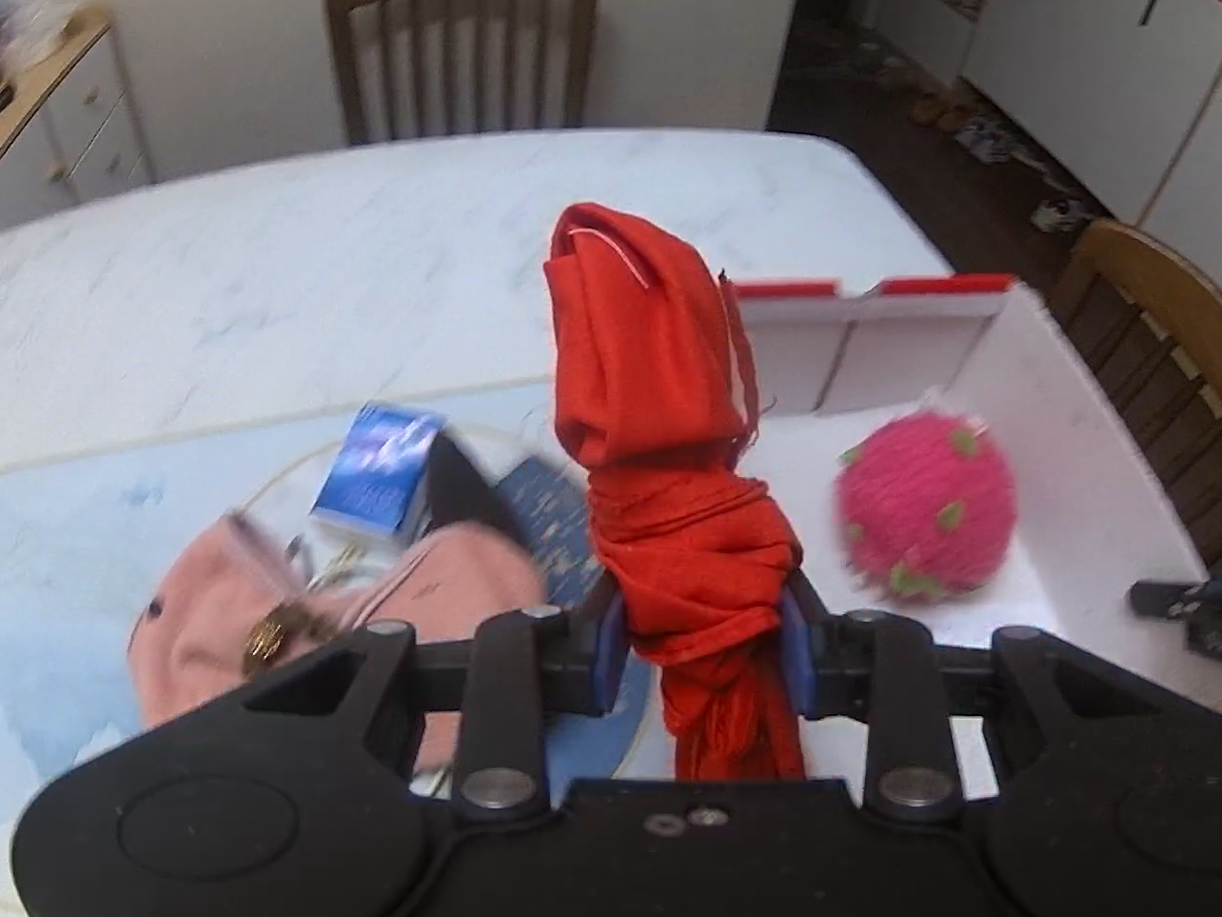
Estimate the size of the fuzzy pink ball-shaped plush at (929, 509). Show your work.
Actual span ≈ 9.3 cm
Edge pixels: (902, 419), (955, 595)
Span in the image = sqrt((955 - 902)^2 + (595 - 419)^2) = 184 px
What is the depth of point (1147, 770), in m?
0.055
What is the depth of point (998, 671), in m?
0.090
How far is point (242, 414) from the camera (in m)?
0.360
